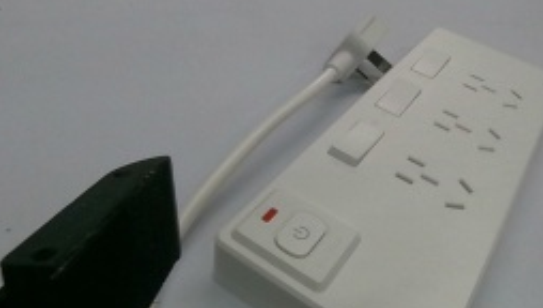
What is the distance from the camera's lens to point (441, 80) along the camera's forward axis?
0.806 ft

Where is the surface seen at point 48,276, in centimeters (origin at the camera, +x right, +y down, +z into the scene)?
(-2.9, 1.6, 6.5)

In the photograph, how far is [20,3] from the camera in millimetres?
317

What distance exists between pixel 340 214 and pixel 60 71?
0.597 ft

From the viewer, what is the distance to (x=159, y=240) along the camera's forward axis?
9.0cm

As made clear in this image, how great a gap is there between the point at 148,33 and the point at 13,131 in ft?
0.346

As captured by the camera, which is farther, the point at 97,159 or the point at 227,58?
the point at 227,58

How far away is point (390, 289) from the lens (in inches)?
6.01

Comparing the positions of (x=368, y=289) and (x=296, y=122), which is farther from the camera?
(x=296, y=122)

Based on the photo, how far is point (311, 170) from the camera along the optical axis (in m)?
0.190

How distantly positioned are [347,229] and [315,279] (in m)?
0.024

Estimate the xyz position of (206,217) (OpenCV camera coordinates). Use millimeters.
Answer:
(-27, 27, 203)

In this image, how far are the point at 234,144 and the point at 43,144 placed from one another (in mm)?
86

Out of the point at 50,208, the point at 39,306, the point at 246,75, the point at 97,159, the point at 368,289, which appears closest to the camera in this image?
the point at 39,306

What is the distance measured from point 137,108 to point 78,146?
0.037m

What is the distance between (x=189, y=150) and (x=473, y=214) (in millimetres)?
133

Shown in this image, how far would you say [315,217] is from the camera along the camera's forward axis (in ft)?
0.555

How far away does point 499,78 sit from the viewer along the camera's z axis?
253 mm

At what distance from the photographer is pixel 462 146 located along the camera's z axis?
206 millimetres

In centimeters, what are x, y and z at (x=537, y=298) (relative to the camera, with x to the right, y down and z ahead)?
(10.9, 6.0, 17.9)

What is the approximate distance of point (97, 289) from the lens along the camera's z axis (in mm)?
74

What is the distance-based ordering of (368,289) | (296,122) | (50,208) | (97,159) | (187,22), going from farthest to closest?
(187,22) > (296,122) > (97,159) > (50,208) > (368,289)

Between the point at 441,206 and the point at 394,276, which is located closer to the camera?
the point at 394,276
